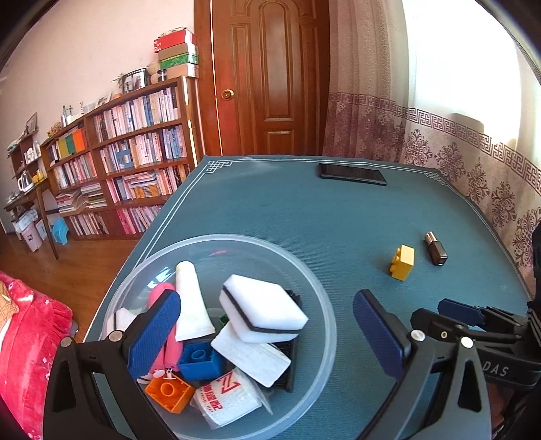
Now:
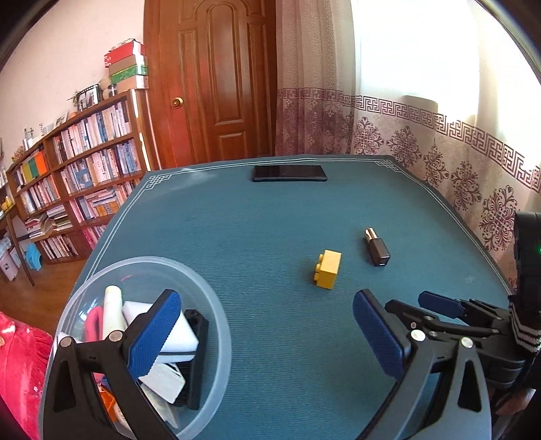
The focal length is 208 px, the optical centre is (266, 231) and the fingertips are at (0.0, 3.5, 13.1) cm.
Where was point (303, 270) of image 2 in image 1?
[379, 262]
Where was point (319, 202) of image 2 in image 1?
[383, 204]
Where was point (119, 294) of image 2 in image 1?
[193, 271]
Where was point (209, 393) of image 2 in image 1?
[313, 376]
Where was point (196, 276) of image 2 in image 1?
[290, 255]
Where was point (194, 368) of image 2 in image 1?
[294, 348]
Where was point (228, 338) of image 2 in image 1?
[332, 318]
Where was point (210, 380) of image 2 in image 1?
[310, 363]
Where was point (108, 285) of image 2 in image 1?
[181, 261]
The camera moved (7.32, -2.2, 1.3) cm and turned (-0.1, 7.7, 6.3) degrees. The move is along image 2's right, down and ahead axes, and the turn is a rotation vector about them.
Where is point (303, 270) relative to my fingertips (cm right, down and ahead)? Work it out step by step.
Same point in image 1: (379, 262)
Lens distortion: too large to triangulate
Depth ≈ 25.1 cm
Right of the camera ≈ 4.6 cm
Down from the camera ≈ 4.8 cm
Offset = (right, down, depth) - fingertips = (4.6, 4.8, 25.1) - (0.0, 3.5, 13.1) = (4.6, 1.3, 12.0) cm
Is that point where the fingertips would close? no
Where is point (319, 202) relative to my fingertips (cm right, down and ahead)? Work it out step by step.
Same point in image 1: (383, 204)
Lens distortion: too large to triangulate
Depth ≈ 36.7 cm
Right of the camera ≈ 9.6 cm
Down from the camera ≈ -5.3 cm
Offset = (right, down, depth) - fingertips = (9.6, -5.3, 36.7) - (0.0, 3.5, 13.1) = (9.6, -8.8, 23.6) cm
Is that point where the fingertips would close? no
